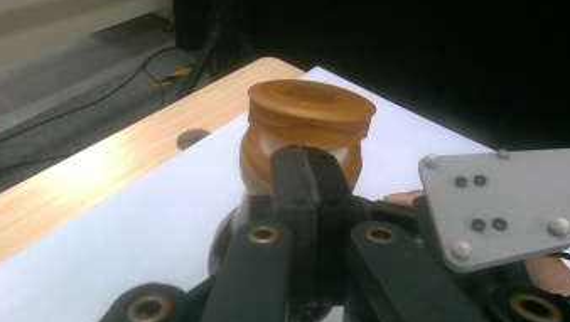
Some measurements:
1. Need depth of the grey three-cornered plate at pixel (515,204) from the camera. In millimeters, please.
The grey three-cornered plate at pixel (515,204) has a depth from the camera of 137mm.
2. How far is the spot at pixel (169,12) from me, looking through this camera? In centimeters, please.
Along the camera's viewing axis, the spot at pixel (169,12) is 200.9cm out.
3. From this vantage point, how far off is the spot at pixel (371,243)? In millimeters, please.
In this image, the depth of the spot at pixel (371,243) is roughly 71mm.
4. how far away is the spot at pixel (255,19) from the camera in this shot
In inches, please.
The depth of the spot at pixel (255,19) is 51.7in.
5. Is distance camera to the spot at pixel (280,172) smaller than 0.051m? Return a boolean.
false
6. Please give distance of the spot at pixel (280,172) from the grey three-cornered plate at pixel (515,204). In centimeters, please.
distance from the spot at pixel (280,172) to the grey three-cornered plate at pixel (515,204) is roughly 9.4cm
